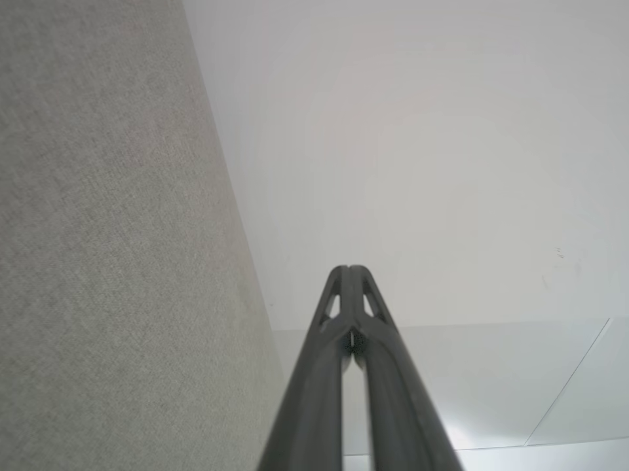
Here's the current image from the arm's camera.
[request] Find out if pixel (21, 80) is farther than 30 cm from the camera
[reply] No.
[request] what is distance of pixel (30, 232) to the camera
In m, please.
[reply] 0.158 m.
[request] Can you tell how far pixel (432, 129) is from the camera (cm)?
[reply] 44.7 cm.
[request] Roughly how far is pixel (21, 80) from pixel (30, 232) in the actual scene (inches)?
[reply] 2.7 in.
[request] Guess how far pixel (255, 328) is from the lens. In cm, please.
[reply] 49.5 cm.
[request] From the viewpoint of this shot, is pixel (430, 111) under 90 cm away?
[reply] Yes.
